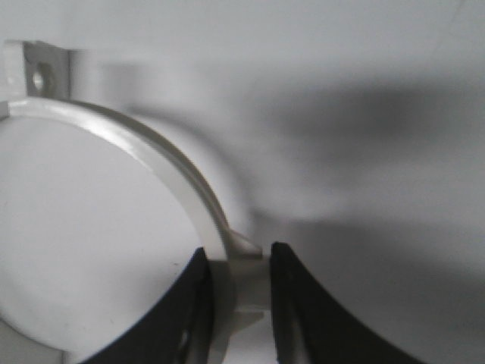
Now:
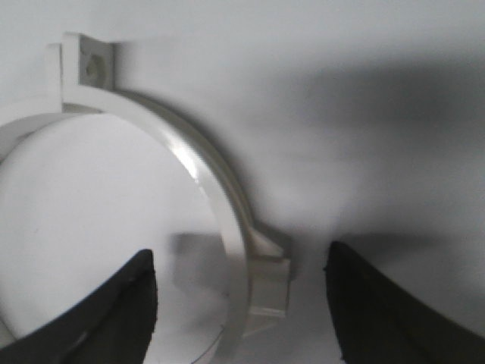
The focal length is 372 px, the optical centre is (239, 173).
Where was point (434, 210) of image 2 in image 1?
[340, 198]
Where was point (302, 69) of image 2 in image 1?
[243, 82]
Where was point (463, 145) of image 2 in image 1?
[362, 149]
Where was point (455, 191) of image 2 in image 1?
[356, 184]
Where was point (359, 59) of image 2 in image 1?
[287, 77]
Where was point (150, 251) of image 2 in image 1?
on the gripper
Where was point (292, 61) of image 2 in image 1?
[235, 75]
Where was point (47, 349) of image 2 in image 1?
on the gripper
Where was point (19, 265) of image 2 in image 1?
out of view
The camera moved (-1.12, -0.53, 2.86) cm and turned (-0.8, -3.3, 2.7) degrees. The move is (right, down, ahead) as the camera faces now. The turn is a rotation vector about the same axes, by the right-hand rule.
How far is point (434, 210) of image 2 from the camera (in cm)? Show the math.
In image 1: (340, 198)
Lens distortion: small
Corrected for the turn = (340, 198) rotated by (0.8, 3.3, -2.7) degrees = (364, 188)
Parallax in x = 364 − 434 = -70 px
Pixels from centre = 364 − 239 = 125 px
Depth = (focal length × move right − pixels from centre × move ahead) ÷ parallax = (372 × (-1.12) − 125 × 2.86) ÷ (-70) = (-416.64 − 357.5) ÷ (-70) = -774.14 ÷ (-70) = 11.1 cm
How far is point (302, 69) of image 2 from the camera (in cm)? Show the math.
In image 1: (243, 82)
Lens distortion: small
Corrected for the turn = (243, 82) rotated by (0.8, 3.3, -2.7) degrees = (260, 76)
Parallax in x = 260 − 302 = -42 px
Pixels from centre = 260 − 239 = 21 px
Depth = (focal length × move right − pixels from centre × move ahead) ÷ parallax = (372 × (-1.12) − 21 × 2.86) ÷ (-42) = (-416.64 − 60.06) ÷ (-42) = -476.7 ÷ (-42) = 11.3 cm
